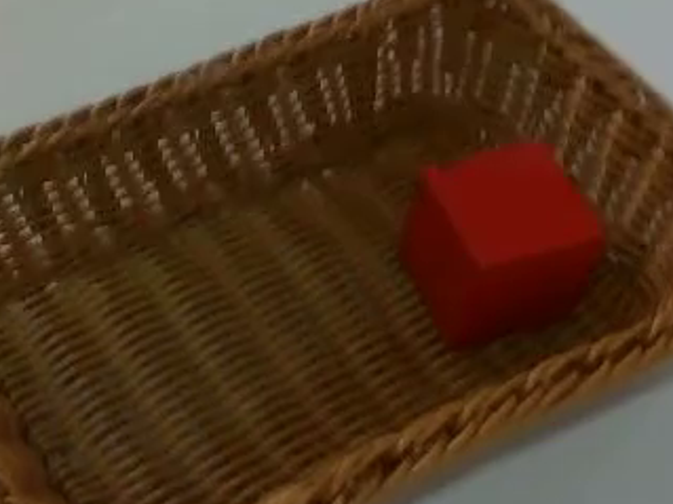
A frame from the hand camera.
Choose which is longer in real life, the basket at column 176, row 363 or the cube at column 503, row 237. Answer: The basket
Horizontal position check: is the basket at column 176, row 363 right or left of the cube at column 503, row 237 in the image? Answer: Left
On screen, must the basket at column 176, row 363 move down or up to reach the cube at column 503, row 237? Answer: Up
